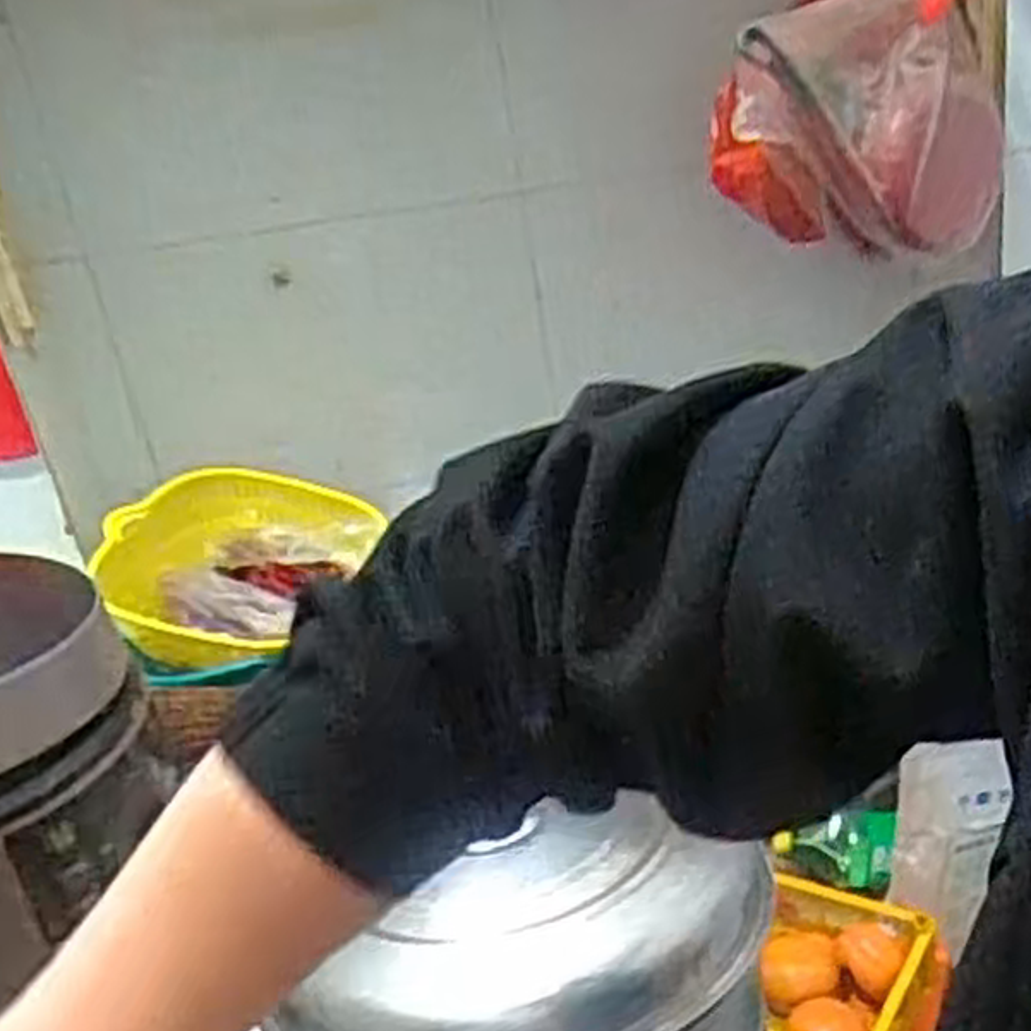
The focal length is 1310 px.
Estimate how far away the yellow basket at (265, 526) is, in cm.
125.3
